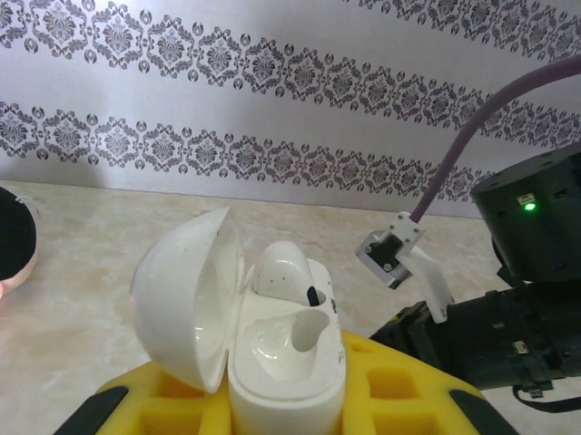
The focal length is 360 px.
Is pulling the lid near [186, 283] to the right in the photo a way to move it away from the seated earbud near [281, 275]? no
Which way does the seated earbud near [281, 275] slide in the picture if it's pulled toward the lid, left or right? left
